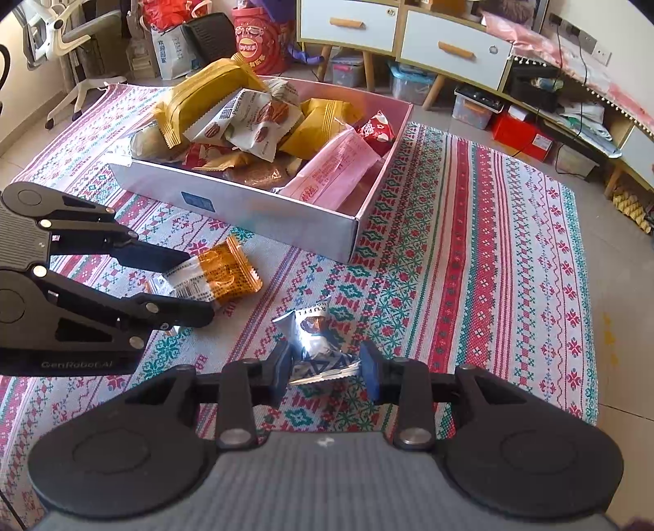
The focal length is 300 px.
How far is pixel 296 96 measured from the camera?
0.27 m

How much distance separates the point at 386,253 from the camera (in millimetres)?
221

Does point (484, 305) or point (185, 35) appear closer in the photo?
point (484, 305)

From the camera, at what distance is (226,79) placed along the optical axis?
0.23 metres

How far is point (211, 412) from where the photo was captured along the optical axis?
15.3 cm

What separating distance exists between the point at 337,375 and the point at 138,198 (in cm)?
25.5

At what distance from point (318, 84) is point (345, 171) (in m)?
0.17

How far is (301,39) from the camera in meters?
0.91

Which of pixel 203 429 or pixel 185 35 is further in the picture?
pixel 185 35

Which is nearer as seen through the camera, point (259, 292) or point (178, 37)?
point (259, 292)

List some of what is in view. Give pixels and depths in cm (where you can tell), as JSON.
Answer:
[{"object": "white office chair", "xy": [74, 45]}, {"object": "silver foil snack", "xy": [315, 331], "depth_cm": 13.9}, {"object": "rug", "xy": [491, 245], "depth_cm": 23.2}, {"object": "orange packet", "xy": [221, 278], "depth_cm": 18.4}, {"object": "box", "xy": [266, 217], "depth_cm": 20.2}]

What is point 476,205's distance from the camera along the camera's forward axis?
0.849 ft

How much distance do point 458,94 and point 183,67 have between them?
1303 millimetres

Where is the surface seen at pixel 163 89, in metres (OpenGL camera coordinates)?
(-0.273, 0.319, -0.387)

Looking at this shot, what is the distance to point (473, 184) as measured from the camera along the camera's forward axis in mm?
275

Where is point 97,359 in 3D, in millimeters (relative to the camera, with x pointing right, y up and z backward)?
(-88, -32, -91)

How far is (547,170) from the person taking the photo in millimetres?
866

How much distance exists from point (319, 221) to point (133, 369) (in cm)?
13.3
